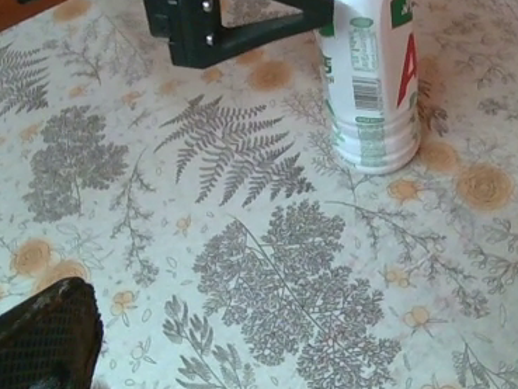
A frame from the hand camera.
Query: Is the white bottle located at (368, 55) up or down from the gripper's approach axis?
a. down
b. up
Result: a
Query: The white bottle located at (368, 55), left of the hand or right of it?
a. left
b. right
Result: b
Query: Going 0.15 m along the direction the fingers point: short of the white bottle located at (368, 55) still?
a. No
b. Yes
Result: b
